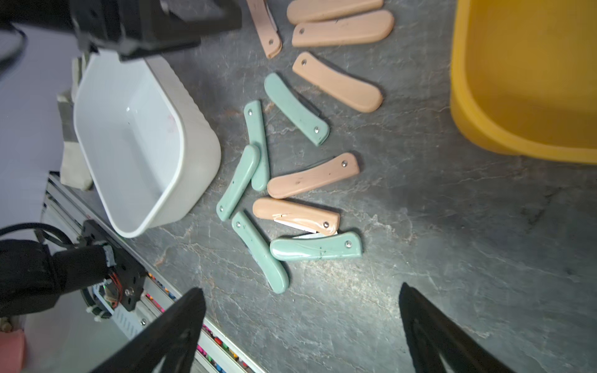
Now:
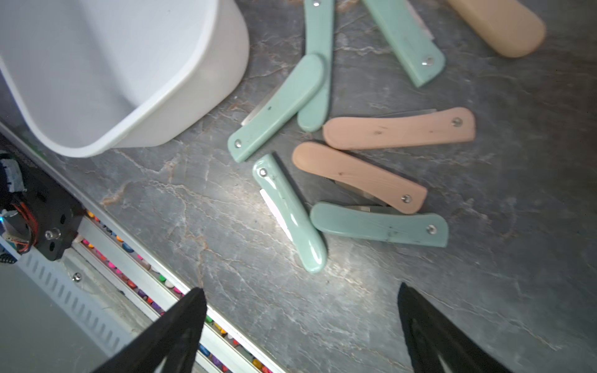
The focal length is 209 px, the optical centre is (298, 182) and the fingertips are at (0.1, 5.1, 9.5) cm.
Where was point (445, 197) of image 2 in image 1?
[357, 217]
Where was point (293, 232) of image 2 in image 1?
[261, 264]
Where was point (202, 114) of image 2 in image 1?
[201, 193]
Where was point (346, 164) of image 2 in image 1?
[284, 208]
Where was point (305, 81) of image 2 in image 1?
[248, 160]
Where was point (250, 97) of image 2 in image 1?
[227, 176]
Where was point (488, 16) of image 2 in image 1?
[341, 94]
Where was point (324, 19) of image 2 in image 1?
[256, 120]
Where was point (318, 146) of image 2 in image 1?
[265, 200]
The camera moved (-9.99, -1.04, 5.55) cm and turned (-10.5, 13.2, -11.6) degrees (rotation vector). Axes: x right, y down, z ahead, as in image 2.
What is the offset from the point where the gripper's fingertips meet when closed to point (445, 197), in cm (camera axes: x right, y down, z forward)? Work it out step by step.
Match in image 1: (357, 217)
Lens distortion: small
With the camera's turn undone = (357, 217) rotated by (10.5, -13.2, 11.6) degrees = (303, 184)
Disparity in x = 303 - 445 = -142 px
Pixels from centre = 303 - 298 = 5 px
Depth = (focal length * move right - pixels from centre * move ahead) / disparity = (209 * (-9.99) - 5 * 5.55) / (-142) = (-2087.91 - 27.75) / (-142) = -2115.66 / (-142) = 14.9 cm
Right of the camera = (x - centre x) * depth / focal length = (445 - 298) * 14.9 / 209 = 10.5 cm
Down from the camera = (y - centre y) * depth / focal length = (197 - 182) * 14.9 / 209 = 1.1 cm
Offset = (right, down, depth) - fingertips = (10.5, 1.1, 14.9) - (0.1, 5.1, 9.5) = (10.4, -4.0, 5.4) cm
Would the fingertips close on that exact spot? no
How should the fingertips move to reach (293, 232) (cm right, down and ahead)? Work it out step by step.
Match in image 1: (261, 264)
Lens distortion: small
With the camera's turn undone = (261, 264) rotated by (10.5, -13.2, 11.6) degrees = (199, 213)
Disparity in x = 199 - 293 = -94 px
Pixels from centre = 199 - 298 = -99 px
Depth = (focal length * move right - pixels from centre * move ahead) / disparity = (209 * (-9.99) - (-99) * 5.55) / (-94) = (-2087.91 - (-549.45)) / (-94) = -1538.46 / (-94) = 16.4 cm
Right of the camera ~ -0.4 cm
Down from the camera ~ 3.6 cm
Offset = (right, down, depth) - fingertips = (-0.4, 3.6, 16.4) - (0.1, 5.1, 9.5) = (-0.5, -1.5, 6.9) cm
Would the fingertips close on that exact spot? no
